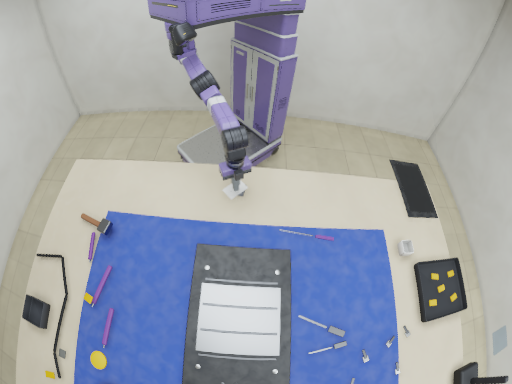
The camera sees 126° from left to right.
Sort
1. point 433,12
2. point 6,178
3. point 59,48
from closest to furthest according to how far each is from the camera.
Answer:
point 433,12, point 6,178, point 59,48

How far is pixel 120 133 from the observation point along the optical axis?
214.8 centimetres

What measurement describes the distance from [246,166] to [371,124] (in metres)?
2.211

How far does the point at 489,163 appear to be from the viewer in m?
1.451

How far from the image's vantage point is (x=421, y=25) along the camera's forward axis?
4.353 ft

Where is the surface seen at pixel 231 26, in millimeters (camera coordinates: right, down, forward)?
(-206, -1389, 1605)

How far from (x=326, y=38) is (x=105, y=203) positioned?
6.636 feet

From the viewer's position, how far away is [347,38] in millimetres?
1612

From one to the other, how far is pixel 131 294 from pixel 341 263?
30.27 inches

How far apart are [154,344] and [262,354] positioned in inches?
13.84

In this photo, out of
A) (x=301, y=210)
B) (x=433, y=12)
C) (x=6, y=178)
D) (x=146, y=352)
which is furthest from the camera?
(x=6, y=178)

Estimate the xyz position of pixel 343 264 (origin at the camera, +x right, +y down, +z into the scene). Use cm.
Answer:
(32.6, 27.0, 79.8)

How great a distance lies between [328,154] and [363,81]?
33.13 inches

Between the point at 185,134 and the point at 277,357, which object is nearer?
the point at 277,357

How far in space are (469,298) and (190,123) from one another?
328.7 centimetres

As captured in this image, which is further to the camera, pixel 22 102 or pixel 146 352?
pixel 22 102

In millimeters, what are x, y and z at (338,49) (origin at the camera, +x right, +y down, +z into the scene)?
(735, -1270, 1716)

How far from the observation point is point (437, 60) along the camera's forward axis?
5.133ft

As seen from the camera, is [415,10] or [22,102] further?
[22,102]

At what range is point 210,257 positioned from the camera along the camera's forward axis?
30.63 inches

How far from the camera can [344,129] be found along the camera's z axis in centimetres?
238.2

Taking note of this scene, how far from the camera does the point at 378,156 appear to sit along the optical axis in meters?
2.198

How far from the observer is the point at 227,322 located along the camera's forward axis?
0.656 meters
